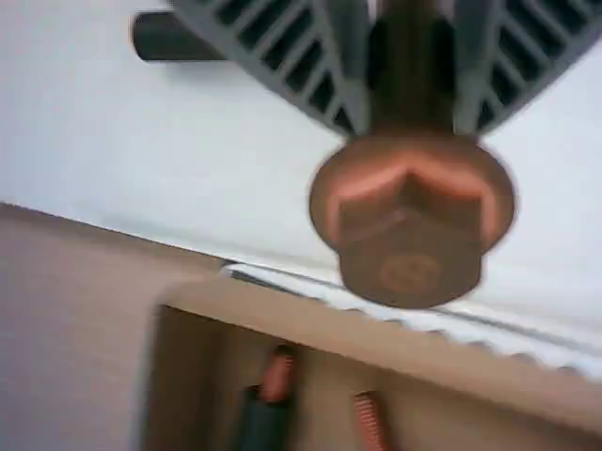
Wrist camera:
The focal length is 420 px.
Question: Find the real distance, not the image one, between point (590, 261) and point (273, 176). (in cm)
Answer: Straight-line distance, point (590, 261) to point (273, 176): 20.2cm.

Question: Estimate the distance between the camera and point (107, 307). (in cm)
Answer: As far as I can tell, point (107, 307) is 27.9cm from the camera.

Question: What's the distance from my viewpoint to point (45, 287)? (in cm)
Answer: Point (45, 287) lies at roughly 27.1cm from the camera.

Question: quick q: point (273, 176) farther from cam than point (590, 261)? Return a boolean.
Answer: True

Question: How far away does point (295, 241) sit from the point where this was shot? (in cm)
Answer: The picture puts point (295, 241) at a depth of 30.2cm.

